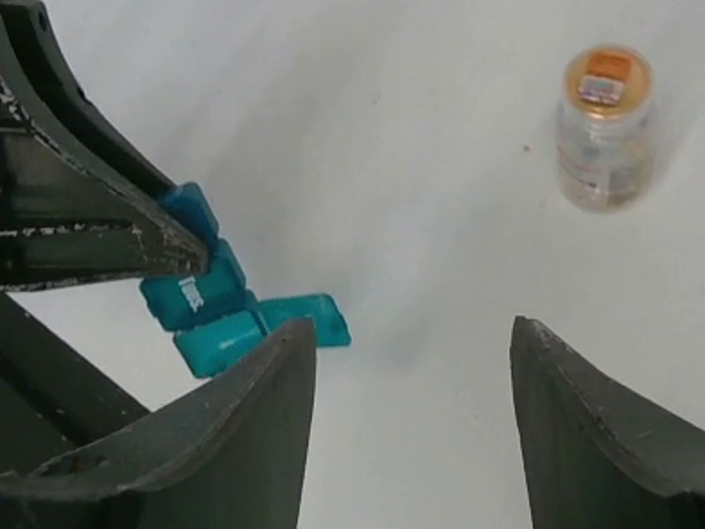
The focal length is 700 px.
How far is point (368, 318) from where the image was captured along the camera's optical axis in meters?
0.404

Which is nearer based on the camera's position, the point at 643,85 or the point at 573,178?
the point at 643,85

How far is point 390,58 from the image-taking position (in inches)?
18.15

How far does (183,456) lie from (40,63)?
0.844 ft

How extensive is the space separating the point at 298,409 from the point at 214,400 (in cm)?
3.0

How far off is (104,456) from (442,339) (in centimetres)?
31.5

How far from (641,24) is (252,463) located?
0.406 m

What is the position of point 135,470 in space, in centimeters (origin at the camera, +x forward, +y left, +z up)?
(7.5, 2.2, -2.1)

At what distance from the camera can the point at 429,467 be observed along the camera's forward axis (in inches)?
14.35

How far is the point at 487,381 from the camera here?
369 mm

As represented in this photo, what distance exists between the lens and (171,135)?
49.8cm

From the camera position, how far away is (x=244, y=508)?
91 mm

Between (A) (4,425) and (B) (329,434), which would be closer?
(B) (329,434)

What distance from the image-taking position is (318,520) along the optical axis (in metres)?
0.375

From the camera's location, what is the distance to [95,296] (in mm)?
472

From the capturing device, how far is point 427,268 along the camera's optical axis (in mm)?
403

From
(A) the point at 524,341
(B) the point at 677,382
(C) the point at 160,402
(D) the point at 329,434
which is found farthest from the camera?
(C) the point at 160,402

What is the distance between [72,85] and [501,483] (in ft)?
0.888

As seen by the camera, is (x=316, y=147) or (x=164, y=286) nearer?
(x=164, y=286)

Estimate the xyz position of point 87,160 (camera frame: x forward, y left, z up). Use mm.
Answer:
(273, 99, 39)

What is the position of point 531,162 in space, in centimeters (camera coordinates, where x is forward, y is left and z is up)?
(40.3, -10.5, 6.0)

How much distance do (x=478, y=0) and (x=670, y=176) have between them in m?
0.176

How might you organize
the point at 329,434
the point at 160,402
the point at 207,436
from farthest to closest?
the point at 160,402
the point at 329,434
the point at 207,436
